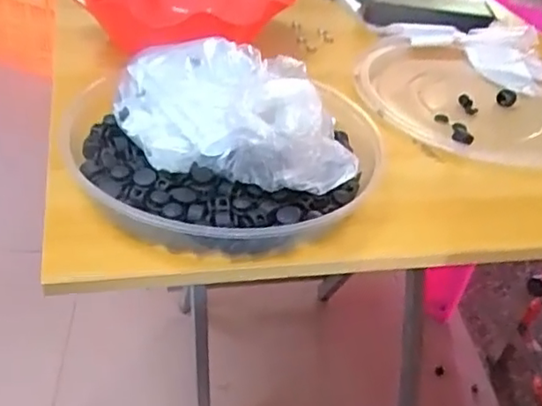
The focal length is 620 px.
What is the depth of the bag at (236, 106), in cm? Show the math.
Opposite edges: (113, 112), (358, 159)
Actual size: about 18.0 cm
Size in the image = sqrt((358 - 113)^2 + (159 - 112)^2) = 249 px
Depth = focal length * actual size / size in the image = 620 * 18.0 / 249 = 44.8 cm
